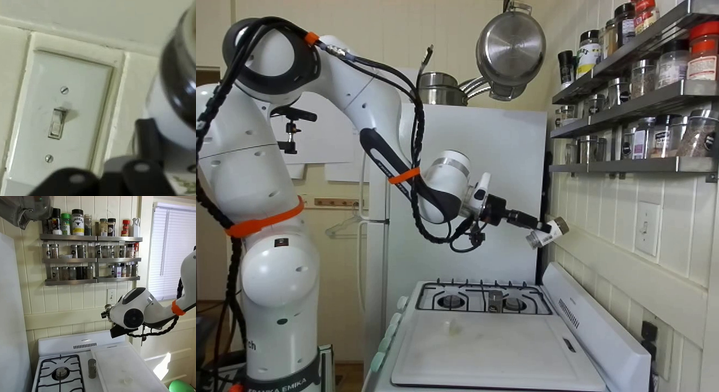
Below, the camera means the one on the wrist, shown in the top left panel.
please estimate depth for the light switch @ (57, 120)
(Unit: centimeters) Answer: 35.3 centimeters
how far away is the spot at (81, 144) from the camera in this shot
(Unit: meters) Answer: 0.353 meters
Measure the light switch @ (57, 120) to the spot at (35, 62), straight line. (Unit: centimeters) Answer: 5.0 centimeters
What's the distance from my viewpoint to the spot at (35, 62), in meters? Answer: 0.353 meters
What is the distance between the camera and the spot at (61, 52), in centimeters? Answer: 35.5 centimeters
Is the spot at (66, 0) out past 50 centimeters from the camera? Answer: no
